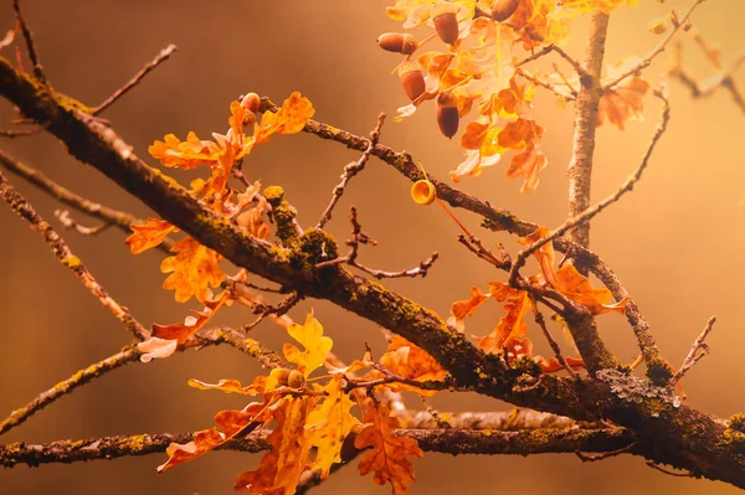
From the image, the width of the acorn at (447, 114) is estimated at 1.3 cm.
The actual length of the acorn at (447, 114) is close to 2.8 cm.
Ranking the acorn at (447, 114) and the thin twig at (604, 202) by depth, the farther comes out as the acorn.
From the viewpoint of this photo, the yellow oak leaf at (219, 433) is 45.3 cm away.
